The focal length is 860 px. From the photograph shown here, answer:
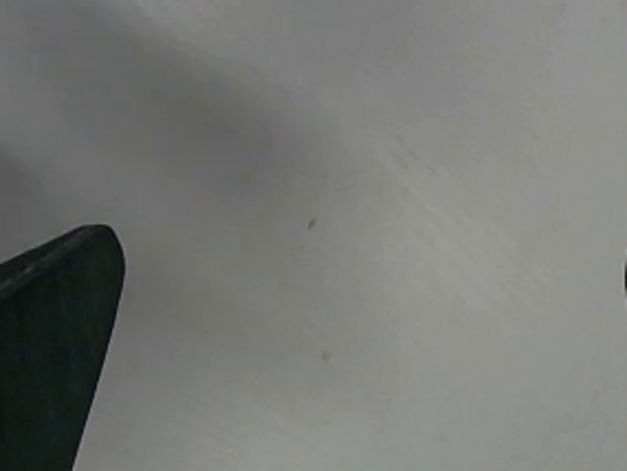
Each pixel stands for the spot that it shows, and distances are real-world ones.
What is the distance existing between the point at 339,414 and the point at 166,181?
92 mm

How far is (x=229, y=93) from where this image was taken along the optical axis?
0.675 feet

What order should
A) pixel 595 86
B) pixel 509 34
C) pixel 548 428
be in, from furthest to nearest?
pixel 548 428, pixel 595 86, pixel 509 34

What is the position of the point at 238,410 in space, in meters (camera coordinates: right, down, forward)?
(-0.019, 0.046, 0.238)

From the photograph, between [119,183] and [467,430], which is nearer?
[119,183]

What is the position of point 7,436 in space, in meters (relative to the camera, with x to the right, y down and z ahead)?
(-0.038, 0.025, 0.116)

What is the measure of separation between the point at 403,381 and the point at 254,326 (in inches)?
2.25

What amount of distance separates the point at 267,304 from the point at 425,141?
0.06 m

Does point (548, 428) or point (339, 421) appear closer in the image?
point (339, 421)

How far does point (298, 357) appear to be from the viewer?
242 mm

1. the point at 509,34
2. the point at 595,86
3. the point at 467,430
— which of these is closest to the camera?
the point at 509,34

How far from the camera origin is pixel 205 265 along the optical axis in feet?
0.72

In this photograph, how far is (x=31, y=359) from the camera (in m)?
0.12

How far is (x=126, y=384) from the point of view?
0.721ft

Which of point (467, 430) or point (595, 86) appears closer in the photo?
point (595, 86)

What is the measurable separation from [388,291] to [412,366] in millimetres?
29

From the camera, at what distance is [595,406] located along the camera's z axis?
315mm

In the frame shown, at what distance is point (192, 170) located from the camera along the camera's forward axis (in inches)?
8.21

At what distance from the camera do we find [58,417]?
0.13 meters

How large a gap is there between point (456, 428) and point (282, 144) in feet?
0.39

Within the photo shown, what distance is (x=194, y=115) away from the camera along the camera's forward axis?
20.4cm

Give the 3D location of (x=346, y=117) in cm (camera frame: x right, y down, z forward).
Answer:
(0.9, -3.1, 22.3)

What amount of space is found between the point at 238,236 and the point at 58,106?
2.18 inches
